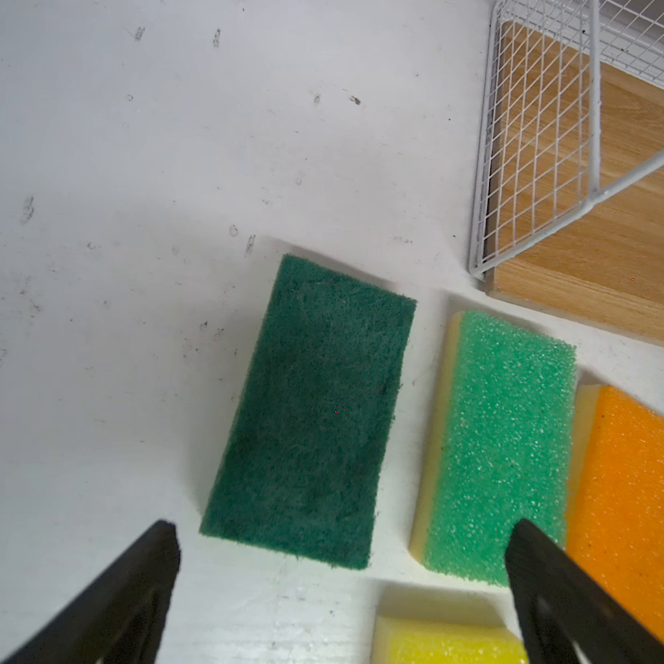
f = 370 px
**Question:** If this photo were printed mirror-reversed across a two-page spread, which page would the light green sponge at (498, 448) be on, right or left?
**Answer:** left

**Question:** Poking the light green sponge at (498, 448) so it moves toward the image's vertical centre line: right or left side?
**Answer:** right

